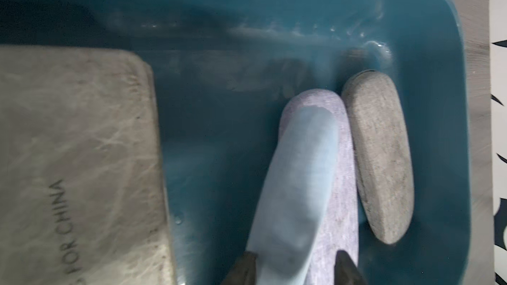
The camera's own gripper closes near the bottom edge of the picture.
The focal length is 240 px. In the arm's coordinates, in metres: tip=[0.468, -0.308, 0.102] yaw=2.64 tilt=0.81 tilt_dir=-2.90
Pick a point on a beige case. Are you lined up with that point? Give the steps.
Beige case: at (58, 278)
Spot straight below the gripper: (288, 267)
Gap right in the picture ≈ -0.070 m
Gap up in the picture ≈ 0.009 m (measured in the arm's xy plane; from this camera angle, the point appears below the landing spot)
Picture right, in the arm's axes = (cos(yaw), sin(yaw)) = (cos(2.64), sin(2.64)) = (-0.877, 0.481)
Picture up, in the arm's axes = (-sin(yaw), cos(yaw)) = (-0.481, -0.877)
Move = gap right · picture right + gap up · picture up = -0.070 · (-0.877, 0.481) + 0.009 · (-0.481, -0.877) = (0.057, -0.042) m
Target = tip + move = (0.468, -0.308) + (0.057, -0.042) = (0.525, -0.350) m
Length of the move = √(0.057² + (-0.042)²) = 0.071 m
Lined up (within 0.02 m)? 0.071 ≥ 0.02, so no
